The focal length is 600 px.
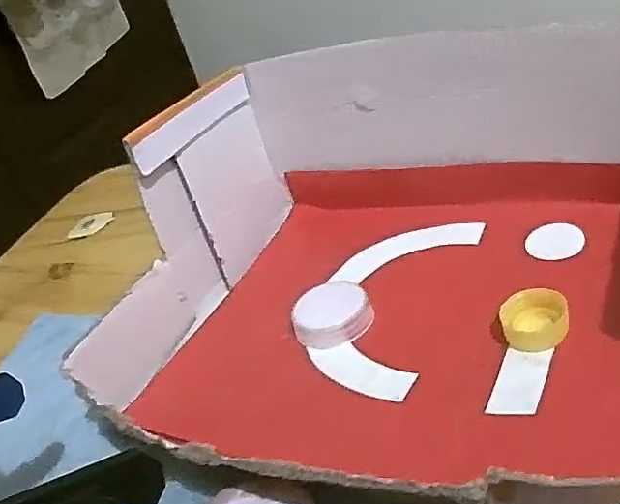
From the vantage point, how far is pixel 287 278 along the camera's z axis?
1.148ft

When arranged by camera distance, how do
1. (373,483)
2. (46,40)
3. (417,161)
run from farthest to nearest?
(46,40) → (417,161) → (373,483)

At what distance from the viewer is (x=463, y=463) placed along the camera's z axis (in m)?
0.202

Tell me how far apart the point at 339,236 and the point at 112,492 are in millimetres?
249

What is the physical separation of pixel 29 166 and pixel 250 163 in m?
1.039

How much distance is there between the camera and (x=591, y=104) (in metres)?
0.282

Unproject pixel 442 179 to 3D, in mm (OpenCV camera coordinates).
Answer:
(78, -44, 349)

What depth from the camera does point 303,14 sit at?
4.687 ft

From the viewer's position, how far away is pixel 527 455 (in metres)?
0.194

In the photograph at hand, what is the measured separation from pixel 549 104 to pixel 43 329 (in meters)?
0.366

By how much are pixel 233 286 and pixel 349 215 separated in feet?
0.289

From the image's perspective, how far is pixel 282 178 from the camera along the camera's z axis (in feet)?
1.326

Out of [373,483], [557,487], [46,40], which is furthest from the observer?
[46,40]

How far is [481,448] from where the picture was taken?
0.205 metres

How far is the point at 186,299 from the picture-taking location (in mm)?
334

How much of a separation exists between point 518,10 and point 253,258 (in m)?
1.072

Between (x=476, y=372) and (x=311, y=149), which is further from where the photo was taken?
(x=311, y=149)

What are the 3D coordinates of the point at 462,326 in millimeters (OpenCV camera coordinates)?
(71, 34, 269)

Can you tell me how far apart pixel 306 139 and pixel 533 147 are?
0.469ft

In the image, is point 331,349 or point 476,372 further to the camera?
point 331,349

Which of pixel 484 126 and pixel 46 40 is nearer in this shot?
pixel 484 126

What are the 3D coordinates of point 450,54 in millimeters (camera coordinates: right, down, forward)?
(74, -110, 309)

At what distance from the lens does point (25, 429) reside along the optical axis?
31.5 centimetres
